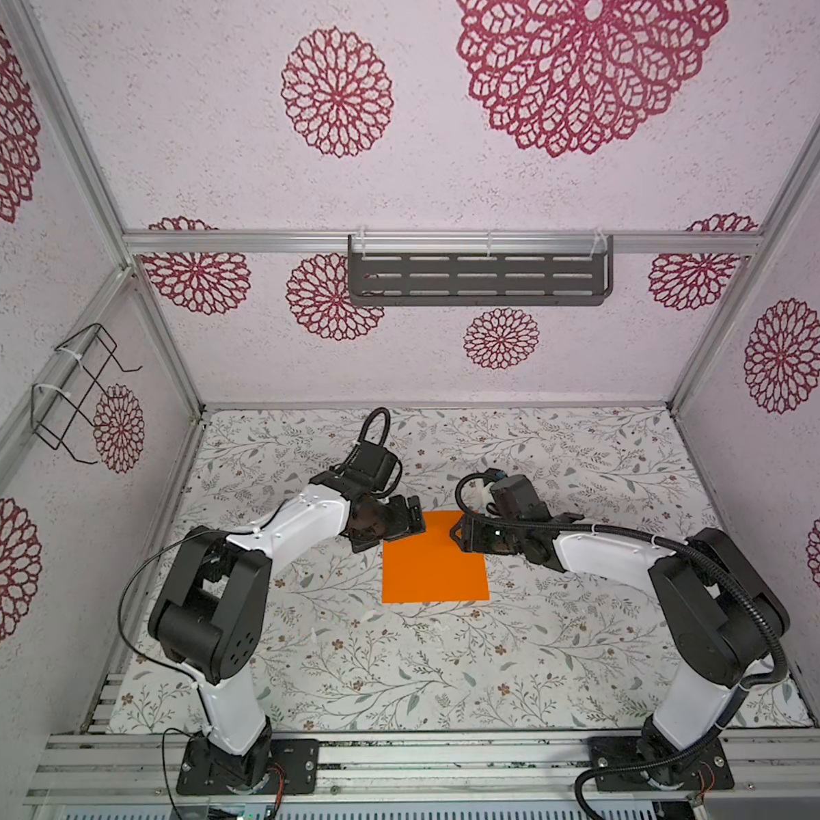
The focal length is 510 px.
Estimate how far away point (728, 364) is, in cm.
109.6
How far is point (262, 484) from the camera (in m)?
1.098
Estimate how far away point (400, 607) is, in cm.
91.6
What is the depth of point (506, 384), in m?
1.253
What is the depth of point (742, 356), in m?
1.050
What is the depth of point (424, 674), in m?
0.846
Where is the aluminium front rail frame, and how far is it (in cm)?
(77, 767), 76.8 cm
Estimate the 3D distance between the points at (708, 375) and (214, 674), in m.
1.175
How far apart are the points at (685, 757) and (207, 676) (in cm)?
56.9
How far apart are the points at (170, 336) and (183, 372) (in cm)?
9.9
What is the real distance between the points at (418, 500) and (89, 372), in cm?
57.2
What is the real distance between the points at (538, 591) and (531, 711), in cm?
20.9
